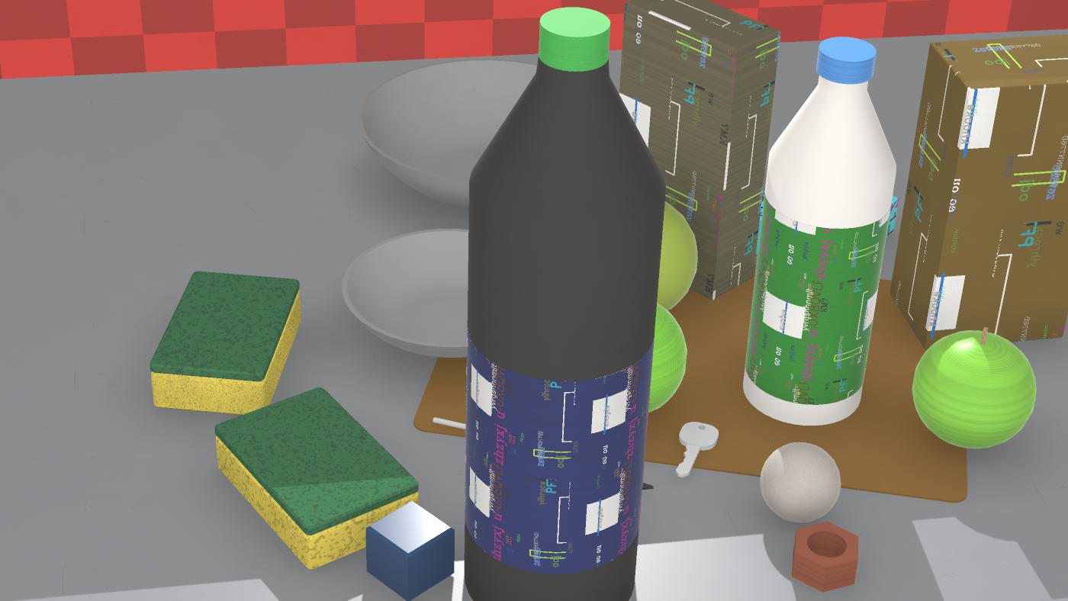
Could a parallel gripper set to 6 inches close around the sponge at (313,474)? Reply YES or NO. Answer: YES
Can you tell how far the key is from the camera? A rough figure will do. Tell me briefly. Answer: Depth: 41 inches.
